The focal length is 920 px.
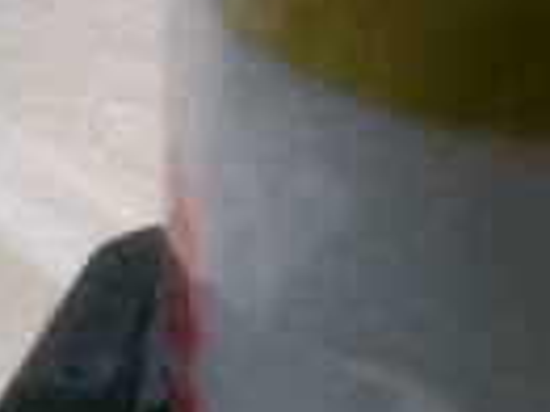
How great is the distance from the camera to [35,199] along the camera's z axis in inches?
10.60

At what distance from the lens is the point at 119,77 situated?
332 mm

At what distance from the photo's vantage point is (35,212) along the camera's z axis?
26.4 cm

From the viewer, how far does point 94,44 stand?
1.171 ft
